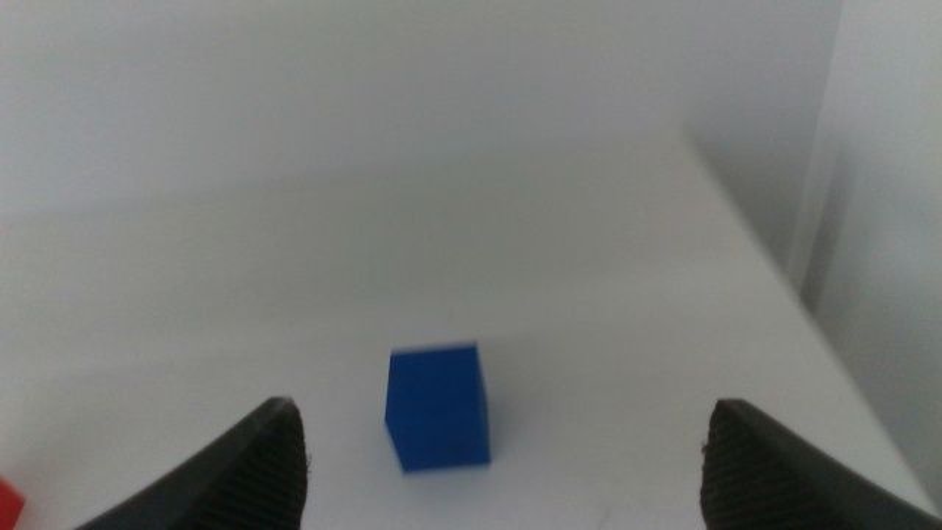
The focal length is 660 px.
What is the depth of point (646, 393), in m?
0.395
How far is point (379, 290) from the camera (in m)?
0.497
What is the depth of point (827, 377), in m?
0.385
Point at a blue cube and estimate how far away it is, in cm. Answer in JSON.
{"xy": [436, 399], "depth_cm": 34.5}
